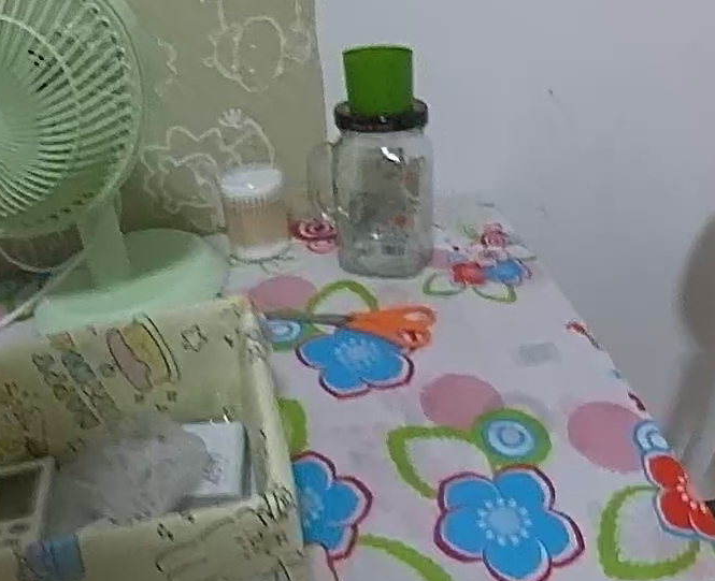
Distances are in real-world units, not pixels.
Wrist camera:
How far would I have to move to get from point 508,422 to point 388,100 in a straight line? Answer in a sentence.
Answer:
distance from point 508,422 to point 388,100 is roughly 25.3 centimetres
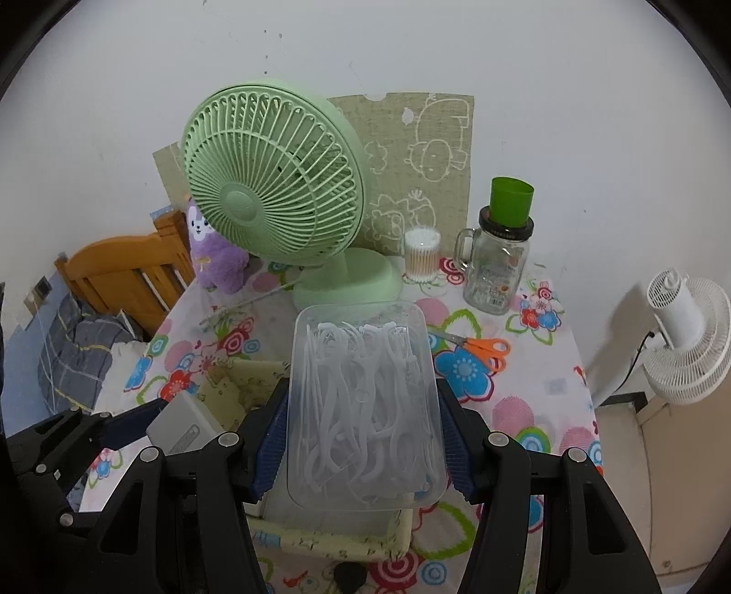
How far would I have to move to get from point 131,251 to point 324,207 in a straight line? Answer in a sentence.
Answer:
distance from point 131,251 to point 324,207 is roughly 67.3 centimetres
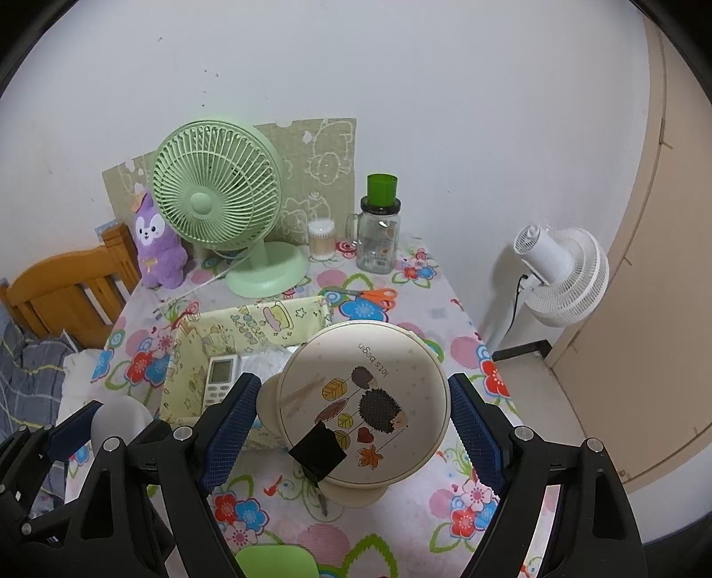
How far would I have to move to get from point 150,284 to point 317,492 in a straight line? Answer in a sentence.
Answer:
distance from point 150,284 to point 317,492 is roughly 55.1 centimetres
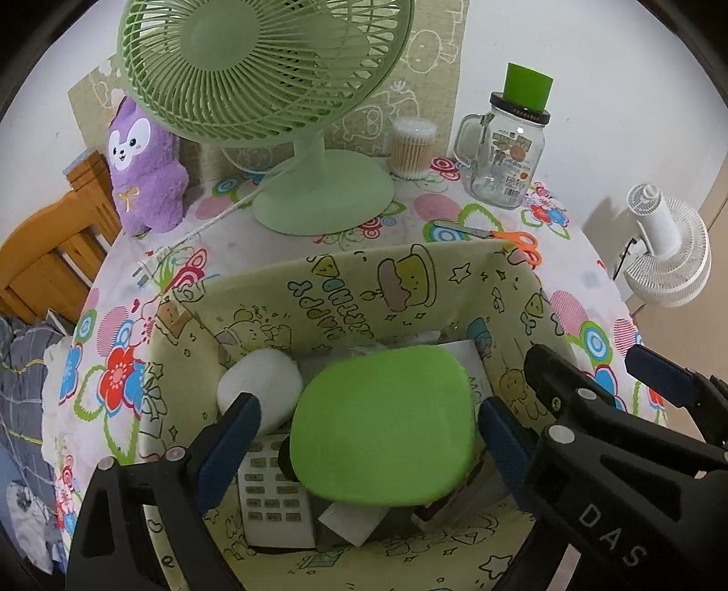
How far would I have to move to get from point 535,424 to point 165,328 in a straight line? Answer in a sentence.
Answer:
distance from point 535,424 to point 165,328 is roughly 19.8 centimetres
